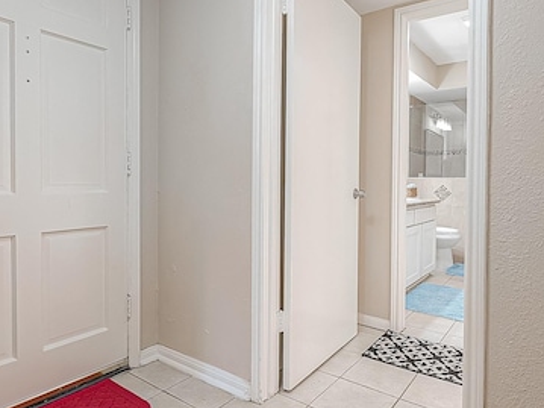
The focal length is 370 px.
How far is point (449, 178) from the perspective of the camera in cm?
489

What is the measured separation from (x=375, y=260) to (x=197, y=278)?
1239 mm

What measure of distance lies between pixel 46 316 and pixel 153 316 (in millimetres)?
550

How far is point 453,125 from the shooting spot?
5116 mm

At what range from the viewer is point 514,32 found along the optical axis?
1.01 metres

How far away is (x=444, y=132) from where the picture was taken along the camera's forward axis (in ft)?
16.9

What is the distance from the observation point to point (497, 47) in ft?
3.39

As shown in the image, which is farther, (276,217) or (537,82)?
(276,217)

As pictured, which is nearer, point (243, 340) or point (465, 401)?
point (465, 401)

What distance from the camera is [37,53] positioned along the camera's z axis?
1571mm

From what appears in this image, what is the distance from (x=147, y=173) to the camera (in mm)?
2019

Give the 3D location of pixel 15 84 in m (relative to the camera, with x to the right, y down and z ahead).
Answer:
(-1.04, -0.49, 1.52)

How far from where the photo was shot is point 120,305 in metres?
1.94

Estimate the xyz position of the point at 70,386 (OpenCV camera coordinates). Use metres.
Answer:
(-0.92, 0.83, 1.78)

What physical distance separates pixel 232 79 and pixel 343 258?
1.19m

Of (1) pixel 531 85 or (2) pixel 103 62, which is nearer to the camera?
(1) pixel 531 85

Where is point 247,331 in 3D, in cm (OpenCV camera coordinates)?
(-11, 58, 173)

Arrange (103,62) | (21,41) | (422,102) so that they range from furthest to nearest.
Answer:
(422,102) → (103,62) → (21,41)

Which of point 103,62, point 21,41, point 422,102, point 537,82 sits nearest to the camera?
point 537,82

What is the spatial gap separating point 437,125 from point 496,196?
4.54m

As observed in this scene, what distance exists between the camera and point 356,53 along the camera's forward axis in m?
2.26

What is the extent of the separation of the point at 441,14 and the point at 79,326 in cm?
270

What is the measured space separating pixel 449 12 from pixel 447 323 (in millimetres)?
2067
